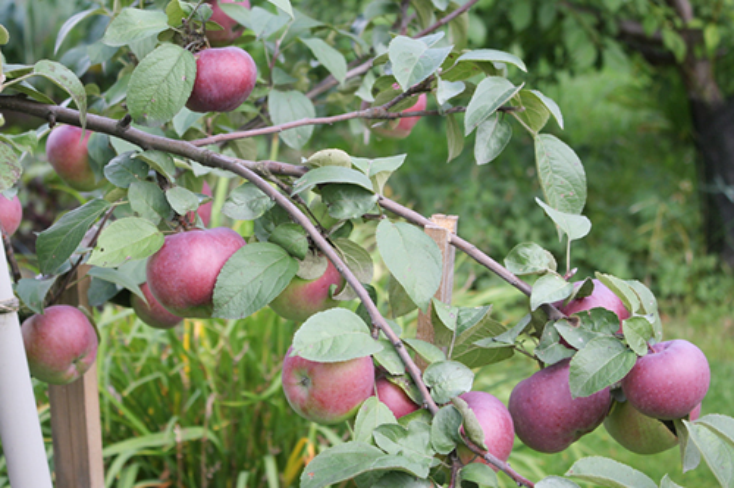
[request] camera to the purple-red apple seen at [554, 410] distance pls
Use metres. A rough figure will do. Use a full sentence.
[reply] The distance from the camera to the purple-red apple seen at [554, 410] is 0.79 metres.
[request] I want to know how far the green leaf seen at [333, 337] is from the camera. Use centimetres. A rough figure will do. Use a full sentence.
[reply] The range from the camera to the green leaf seen at [333, 337] is 73 centimetres.
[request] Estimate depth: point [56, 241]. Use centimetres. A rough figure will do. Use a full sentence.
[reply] Point [56, 241] has a depth from the camera of 88 centimetres.
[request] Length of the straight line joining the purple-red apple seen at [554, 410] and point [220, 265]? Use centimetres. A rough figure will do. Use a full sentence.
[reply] The segment joining the purple-red apple seen at [554, 410] and point [220, 265] has a length of 29 centimetres.
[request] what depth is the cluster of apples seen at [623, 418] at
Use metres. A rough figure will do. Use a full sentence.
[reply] Seen from the camera, the cluster of apples seen at [623, 418] lies at a depth of 0.83 metres.
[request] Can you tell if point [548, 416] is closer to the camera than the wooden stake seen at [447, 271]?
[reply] yep
